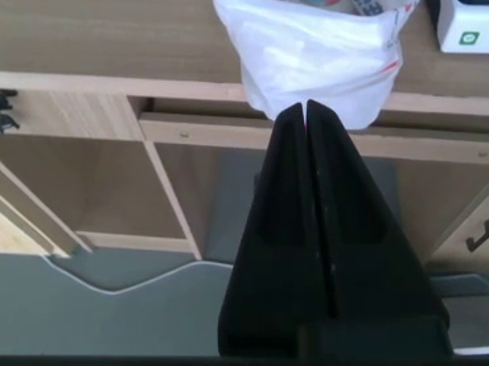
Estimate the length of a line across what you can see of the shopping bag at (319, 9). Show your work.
Physical size ≈ 17.2 cm
Endpoints: (214, 3), (408, 15)
Size in pixels = √((408 - 214)² + (15 - 3)²) = 194 px
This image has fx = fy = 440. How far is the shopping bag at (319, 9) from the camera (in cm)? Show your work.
Depth = focal length × physical size / size in pixels = 440 × 17.2 / 194 = 39.0 cm
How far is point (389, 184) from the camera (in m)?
1.167
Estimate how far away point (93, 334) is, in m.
0.990
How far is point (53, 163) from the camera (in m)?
0.877
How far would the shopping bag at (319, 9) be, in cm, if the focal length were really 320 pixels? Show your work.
Depth = focal length × physical size / size in pixels = 320 × 17.2 / 194 = 28.4 cm
